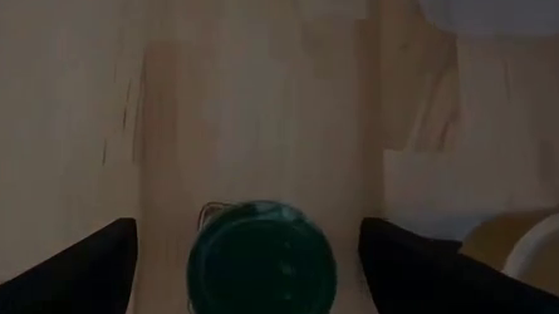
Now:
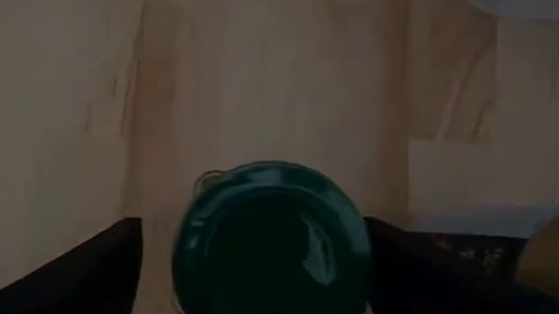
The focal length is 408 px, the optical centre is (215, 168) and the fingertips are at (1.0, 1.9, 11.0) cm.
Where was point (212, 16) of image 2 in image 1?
[207, 50]
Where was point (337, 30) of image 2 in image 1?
[316, 57]
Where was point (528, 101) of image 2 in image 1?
[488, 109]
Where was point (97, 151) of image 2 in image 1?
[114, 174]
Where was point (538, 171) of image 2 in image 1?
[500, 174]
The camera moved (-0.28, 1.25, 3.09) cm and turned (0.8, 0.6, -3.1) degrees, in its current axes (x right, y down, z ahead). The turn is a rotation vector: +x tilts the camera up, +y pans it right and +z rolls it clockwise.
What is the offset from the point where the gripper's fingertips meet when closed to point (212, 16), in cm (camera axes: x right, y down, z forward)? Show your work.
In image 1: (207, 50)
Lens distortion: small
Without the rotation = (207, 50) rotated by (-0.8, -0.6, 3.1) degrees = (209, 56)
Parallax in y = 56 - 16 = 40 px
Pixels from centre = 56 - 168 = -112 px
Depth = (focal length · move down - pixels from centre · move ahead) / parallax = (408 · 1.25 - (-112) · 3.09) / 40 = (510 - (-346.08)) / 40 = 856.08 / 40 = 21.4 cm
Right of the camera = (x - centre x) · depth / focal length = (212 - 215) · 21.4 / 408 = -0.2 cm
Down from the camera = (y - centre y) · depth / focal length = (16 - 168) · 21.4 / 408 = -8.0 cm
Offset = (right, down, depth) - fingertips = (-0.2, -8.0, 21.4) - (1.0, 1.9, 11.0) = (-1.2, -9.9, 10.4) cm
Is that point where the fingertips would close? no
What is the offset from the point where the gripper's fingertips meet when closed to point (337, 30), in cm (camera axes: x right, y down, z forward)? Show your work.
In image 1: (316, 57)
Lens distortion: small
Without the rotation = (316, 57) rotated by (-0.8, -0.6, 3.1) degrees = (317, 69)
Parallax in y = 69 - 30 = 39 px
Pixels from centre = 69 - 168 = -99 px
Depth = (focal length · move down - pixels from centre · move ahead) / parallax = (408 · 1.25 - (-99) · 3.09) / 39 = (510 - (-305.91)) / 39 = 815.91 / 39 = 20.9 cm
Right of the camera = (x - centre x) · depth / focal length = (337 - 215) · 20.9 / 408 = 6.2 cm
Down from the camera = (y - centre y) · depth / focal length = (30 - 168) · 20.9 / 408 = -7.1 cm
Offset = (right, down, depth) - fingertips = (6.2, -7.1, 20.9) - (1.0, 1.9, 11.0) = (5.2, -9.0, 9.9) cm
Is that point where the fingertips would close? no
